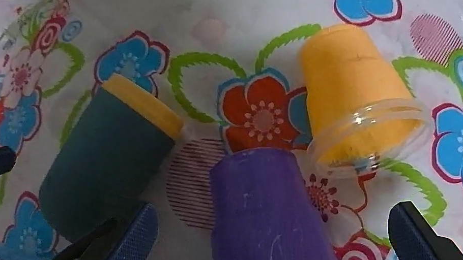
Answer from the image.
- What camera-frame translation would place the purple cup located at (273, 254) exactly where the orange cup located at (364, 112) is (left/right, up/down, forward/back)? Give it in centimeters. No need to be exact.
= 4 to the right; 6 up; 2 forward
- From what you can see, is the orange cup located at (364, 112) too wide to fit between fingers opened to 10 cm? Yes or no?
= no
